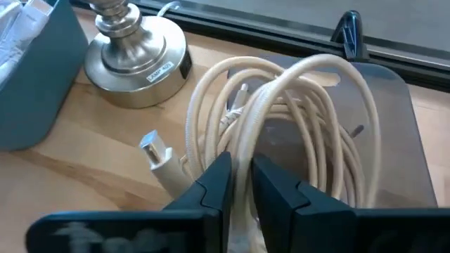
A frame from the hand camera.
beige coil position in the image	<242, 165>
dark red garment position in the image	no dark red garment visible
